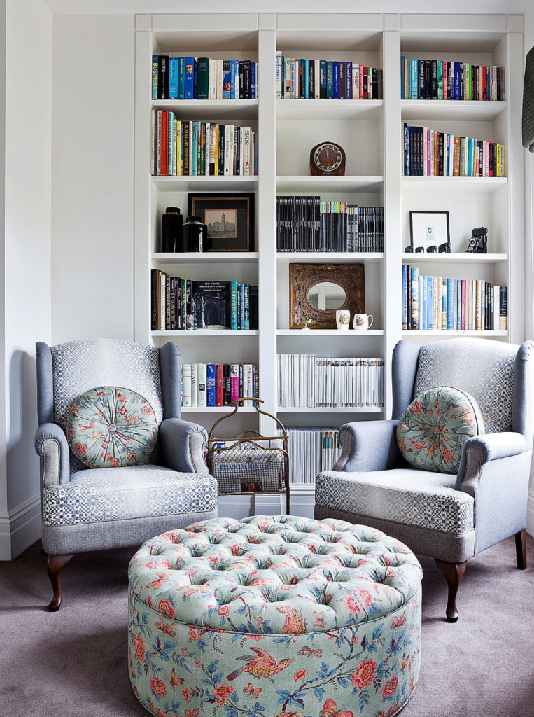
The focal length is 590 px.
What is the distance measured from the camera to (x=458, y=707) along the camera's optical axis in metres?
1.56

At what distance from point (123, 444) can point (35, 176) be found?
1.48 meters

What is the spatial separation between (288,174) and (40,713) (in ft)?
9.54

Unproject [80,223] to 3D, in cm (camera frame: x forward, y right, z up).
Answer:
(323, -102, 74)

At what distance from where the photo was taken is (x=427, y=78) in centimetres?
327

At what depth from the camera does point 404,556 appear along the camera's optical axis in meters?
1.67

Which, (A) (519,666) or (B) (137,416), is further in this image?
(B) (137,416)

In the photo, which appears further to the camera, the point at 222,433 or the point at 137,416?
the point at 222,433

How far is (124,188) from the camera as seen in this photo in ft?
10.6

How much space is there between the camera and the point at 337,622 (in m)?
1.36

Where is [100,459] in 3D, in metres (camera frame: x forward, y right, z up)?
(2.59, -0.73, -0.44)

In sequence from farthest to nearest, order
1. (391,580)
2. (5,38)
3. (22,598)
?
1. (5,38)
2. (22,598)
3. (391,580)

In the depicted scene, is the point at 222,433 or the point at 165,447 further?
the point at 222,433

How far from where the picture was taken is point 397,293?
322 cm

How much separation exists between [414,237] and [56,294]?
2.06 meters

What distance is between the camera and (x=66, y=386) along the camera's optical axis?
277cm

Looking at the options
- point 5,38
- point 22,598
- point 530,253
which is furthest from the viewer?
point 530,253

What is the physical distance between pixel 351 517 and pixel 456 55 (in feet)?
9.20

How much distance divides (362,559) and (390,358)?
1743mm

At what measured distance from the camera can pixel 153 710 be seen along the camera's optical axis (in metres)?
1.49

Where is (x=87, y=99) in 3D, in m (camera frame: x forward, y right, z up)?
(3.23, -0.99, 1.42)

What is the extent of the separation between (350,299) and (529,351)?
116 centimetres

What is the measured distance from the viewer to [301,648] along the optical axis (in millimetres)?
1336
